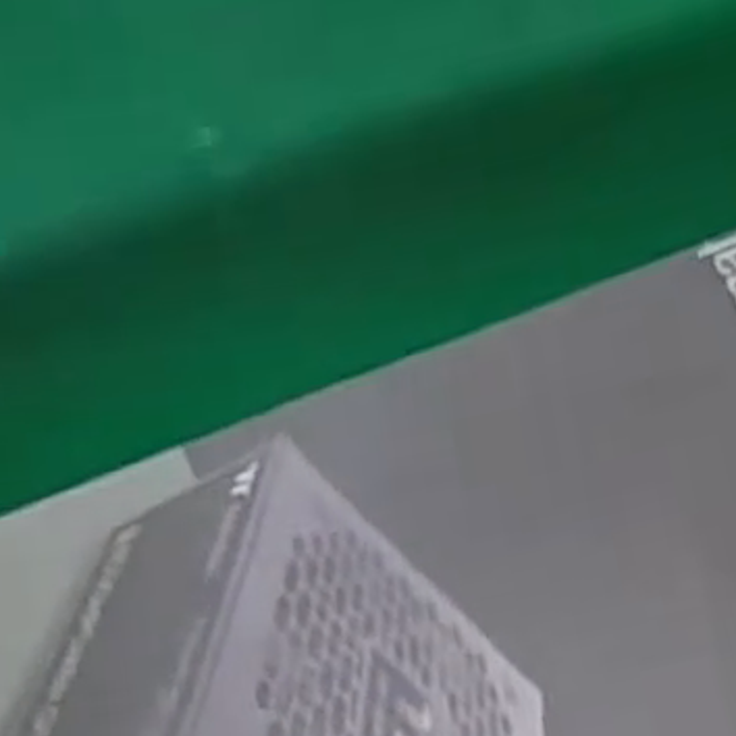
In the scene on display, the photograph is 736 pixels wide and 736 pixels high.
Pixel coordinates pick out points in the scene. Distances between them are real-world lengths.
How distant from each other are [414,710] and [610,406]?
84mm

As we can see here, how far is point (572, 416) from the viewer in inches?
12.46

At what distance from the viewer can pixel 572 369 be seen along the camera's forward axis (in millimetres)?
320

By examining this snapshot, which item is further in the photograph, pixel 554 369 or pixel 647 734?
pixel 554 369

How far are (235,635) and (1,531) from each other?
0.181ft

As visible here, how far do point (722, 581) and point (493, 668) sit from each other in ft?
0.181

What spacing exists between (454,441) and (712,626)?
71mm

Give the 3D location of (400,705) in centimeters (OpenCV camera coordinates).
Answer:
(0.7, 7.1, 28.9)

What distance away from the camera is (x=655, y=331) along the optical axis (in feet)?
1.068

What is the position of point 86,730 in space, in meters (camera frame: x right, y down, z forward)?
(-0.058, 0.075, 0.287)

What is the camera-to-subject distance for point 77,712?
28.9cm

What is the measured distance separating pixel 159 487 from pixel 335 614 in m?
0.048

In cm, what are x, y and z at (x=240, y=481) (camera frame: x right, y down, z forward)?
(-2.9, 2.5, 30.8)

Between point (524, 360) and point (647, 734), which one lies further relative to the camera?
point (524, 360)

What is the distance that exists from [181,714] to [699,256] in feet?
0.538

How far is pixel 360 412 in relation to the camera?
0.315 m

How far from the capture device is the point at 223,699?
29.0 cm

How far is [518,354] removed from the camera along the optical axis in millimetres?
321

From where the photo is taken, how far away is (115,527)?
30.2 cm

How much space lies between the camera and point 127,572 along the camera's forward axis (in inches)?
11.78
